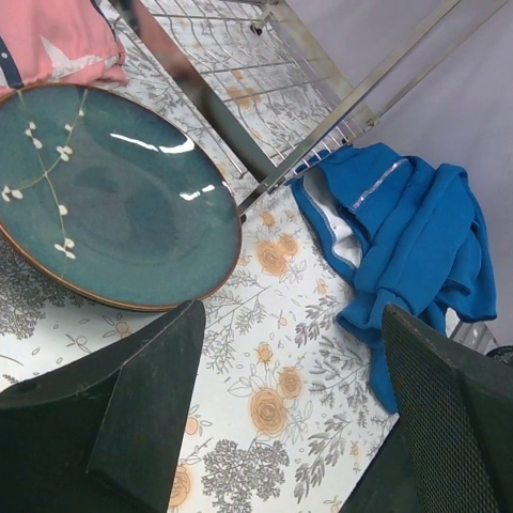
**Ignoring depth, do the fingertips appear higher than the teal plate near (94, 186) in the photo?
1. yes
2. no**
2

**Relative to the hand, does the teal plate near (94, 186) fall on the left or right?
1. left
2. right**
1

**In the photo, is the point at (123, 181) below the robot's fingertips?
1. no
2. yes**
1

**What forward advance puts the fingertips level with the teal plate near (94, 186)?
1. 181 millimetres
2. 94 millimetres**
1

